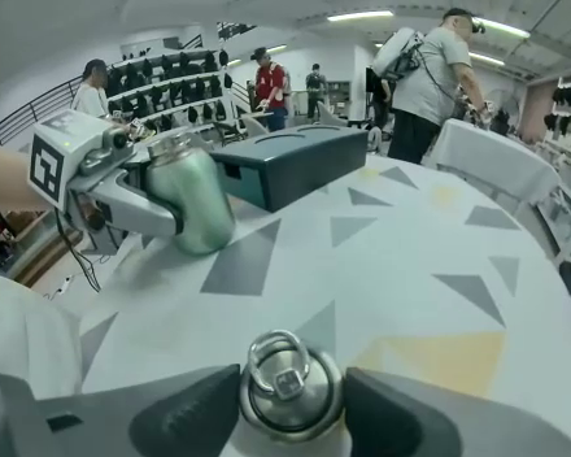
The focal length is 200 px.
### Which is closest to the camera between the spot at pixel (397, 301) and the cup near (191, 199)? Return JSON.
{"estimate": "spot at pixel (397, 301)"}

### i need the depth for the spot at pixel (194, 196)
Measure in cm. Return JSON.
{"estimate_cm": 17.7}

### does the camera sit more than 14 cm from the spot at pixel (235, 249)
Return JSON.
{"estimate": true}

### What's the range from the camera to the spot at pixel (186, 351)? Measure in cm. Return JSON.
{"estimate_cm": 12.2}

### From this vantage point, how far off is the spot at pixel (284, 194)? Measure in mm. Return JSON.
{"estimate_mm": 266}

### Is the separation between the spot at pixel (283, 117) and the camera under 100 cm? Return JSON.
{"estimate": false}

